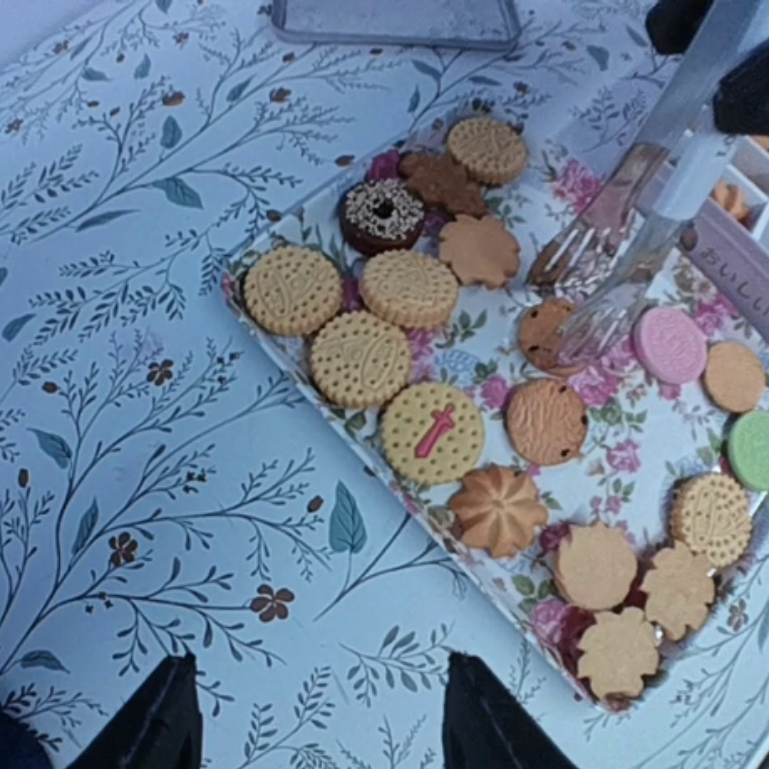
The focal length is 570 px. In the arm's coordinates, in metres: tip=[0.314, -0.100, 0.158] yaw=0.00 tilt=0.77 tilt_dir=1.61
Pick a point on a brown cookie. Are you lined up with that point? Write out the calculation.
Brown cookie: at (547, 335)
Going straight down, the gripper lands at: (336, 622)
Offset right in the image ≈ 0.105 m
Offset up in the image ≈ 0.132 m
Image right, in the arm's axes = (cos(yaw), sin(yaw)) = (cos(0.00), sin(0.00)) = (1.000, 0.000)
Image up, in the arm's axes = (-sin(yaw), cos(yaw)) = (0.000, 1.000)
Move = offset right × image right + offset up × image up = 0.105 × (1.000, 0.000) + 0.132 × (0.000, 1.000) = (0.105, 0.132) m
New position = tip + move = (0.314, -0.100) + (0.105, 0.132) = (0.419, 0.032) m
Length of the move = √(0.105² + 0.132²) = 0.169 m
Lined up (within 0.02 m)? 0.169 ≥ 0.02, so no
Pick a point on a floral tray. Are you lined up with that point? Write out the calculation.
Floral tray: at (278, 344)
Going straight down, the gripper lands at: (336, 622)
Offset right in the image ≈ -0.028 m
Offset up in the image ≈ 0.131 m
Image right, in the arm's axes = (cos(yaw), sin(yaw)) = (cos(0.00), sin(0.00)) = (1.000, 0.000)
Image up, in the arm's axes = (-sin(yaw), cos(yaw)) = (0.000, 1.000)
Move = offset right × image right + offset up × image up = -0.028 × (1.000, 0.000) + 0.131 × (0.000, 1.000) = (-0.028, 0.131) m
New position = tip + move = (0.314, -0.100) + (-0.028, 0.131) = (0.286, 0.031) m
Length of the move = √((-0.028)² + 0.131²) = 0.134 m
Lined up (within 0.02 m)? 0.134 ≥ 0.02, so no
